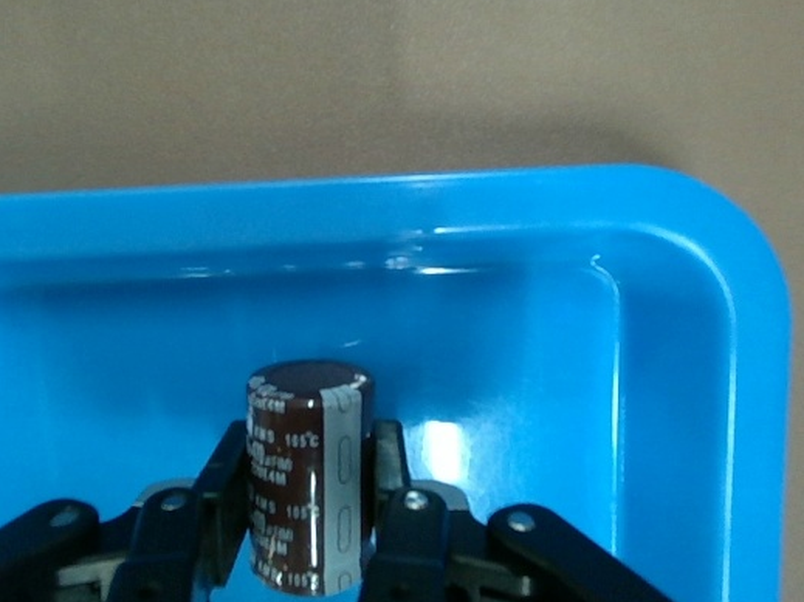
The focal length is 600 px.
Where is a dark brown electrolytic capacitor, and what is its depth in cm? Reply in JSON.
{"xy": [301, 477], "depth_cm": 12.6}
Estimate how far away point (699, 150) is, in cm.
15.1
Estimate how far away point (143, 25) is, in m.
0.150
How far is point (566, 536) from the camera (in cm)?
10.6
